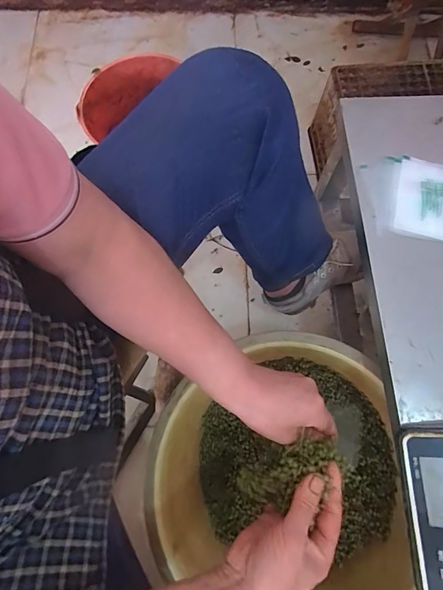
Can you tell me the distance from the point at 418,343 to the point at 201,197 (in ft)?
0.985

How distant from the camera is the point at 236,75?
0.297 meters

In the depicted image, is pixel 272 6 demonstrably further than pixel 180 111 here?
Yes

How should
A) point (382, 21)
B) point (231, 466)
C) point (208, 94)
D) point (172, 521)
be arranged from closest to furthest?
point (208, 94), point (172, 521), point (231, 466), point (382, 21)

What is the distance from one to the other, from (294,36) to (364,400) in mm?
1195

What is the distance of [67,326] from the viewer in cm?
37.2

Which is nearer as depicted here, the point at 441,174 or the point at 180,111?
the point at 180,111

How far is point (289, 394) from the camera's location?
1.277ft

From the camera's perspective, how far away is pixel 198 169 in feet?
1.107

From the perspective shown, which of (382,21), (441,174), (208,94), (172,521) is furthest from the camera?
(382,21)

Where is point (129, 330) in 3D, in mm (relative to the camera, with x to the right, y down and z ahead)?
(-88, 30, 371)

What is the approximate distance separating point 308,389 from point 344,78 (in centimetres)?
73.4

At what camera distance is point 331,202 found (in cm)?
72.8

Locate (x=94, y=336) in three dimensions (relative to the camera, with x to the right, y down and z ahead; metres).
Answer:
(-0.130, 0.039, 0.401)

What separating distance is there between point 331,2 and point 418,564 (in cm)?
155.5

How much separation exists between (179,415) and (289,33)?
126.0cm

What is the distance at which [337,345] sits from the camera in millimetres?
516

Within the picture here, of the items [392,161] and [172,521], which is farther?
[172,521]

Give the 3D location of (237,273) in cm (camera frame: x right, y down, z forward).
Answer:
(4.2, -6.2, 92.1)

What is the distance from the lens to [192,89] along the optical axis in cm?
31.3

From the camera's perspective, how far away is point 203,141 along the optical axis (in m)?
0.328

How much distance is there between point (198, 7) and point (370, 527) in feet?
4.810

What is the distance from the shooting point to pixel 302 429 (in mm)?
405
